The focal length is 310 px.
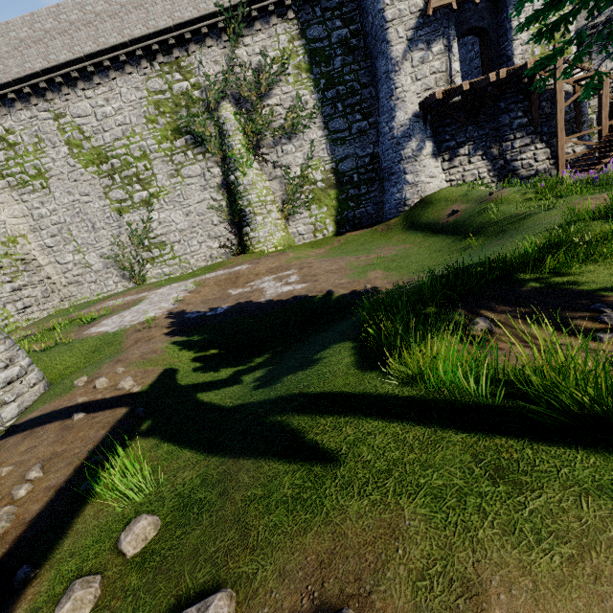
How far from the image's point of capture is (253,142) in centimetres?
1930

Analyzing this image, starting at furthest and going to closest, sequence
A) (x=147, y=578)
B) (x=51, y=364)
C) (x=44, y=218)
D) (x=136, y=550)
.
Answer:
(x=44, y=218), (x=51, y=364), (x=136, y=550), (x=147, y=578)

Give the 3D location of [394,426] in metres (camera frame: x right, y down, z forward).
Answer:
(0.70, 0.96, 2.45)

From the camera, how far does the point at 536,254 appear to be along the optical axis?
6.09 m

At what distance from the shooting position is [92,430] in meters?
4.85

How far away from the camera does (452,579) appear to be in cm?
141

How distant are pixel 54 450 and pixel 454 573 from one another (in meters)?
5.44

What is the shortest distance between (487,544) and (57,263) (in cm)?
2718

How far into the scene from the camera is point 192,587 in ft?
6.33

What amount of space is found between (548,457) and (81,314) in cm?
1906

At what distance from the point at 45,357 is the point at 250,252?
1265cm

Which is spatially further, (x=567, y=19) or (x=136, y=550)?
(x=567, y=19)

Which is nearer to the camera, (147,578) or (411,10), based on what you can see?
(147,578)

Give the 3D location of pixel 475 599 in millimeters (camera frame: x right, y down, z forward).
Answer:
(734, 1271, 1331)

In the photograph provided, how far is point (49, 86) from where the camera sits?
18203 millimetres

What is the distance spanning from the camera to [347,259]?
15.2 metres

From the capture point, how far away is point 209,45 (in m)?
17.9

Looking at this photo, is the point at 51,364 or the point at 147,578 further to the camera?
the point at 51,364

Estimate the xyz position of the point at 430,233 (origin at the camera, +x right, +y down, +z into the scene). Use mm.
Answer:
(5798, -3425, 14328)

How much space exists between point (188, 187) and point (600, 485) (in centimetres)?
2267

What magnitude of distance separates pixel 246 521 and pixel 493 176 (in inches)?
855

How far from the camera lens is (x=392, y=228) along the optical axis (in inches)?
706

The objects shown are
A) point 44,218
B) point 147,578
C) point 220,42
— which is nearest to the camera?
point 147,578
